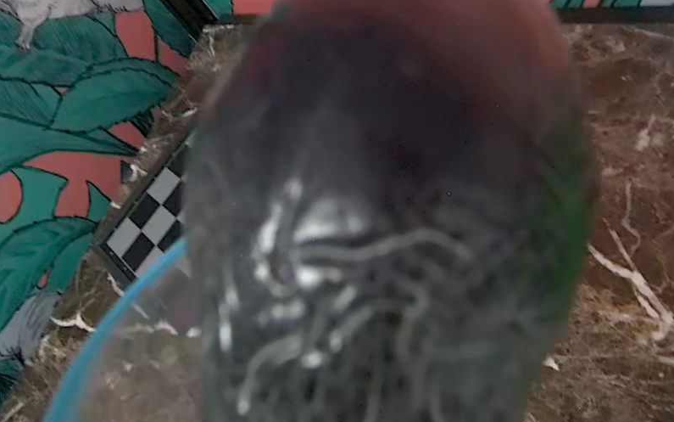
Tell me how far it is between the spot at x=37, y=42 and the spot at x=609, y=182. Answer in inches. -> Somewhere around 21.1 in.
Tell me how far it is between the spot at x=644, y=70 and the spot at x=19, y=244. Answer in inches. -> Somewhere around 23.1 in.
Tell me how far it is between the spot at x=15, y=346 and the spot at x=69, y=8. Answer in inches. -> Somewhere around 12.9 in.
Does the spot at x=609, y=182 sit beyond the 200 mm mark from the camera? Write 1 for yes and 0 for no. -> 1
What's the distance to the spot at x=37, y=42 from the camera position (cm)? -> Somewhere near 56.3 cm.
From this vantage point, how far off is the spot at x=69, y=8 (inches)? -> Estimated at 23.0 in.
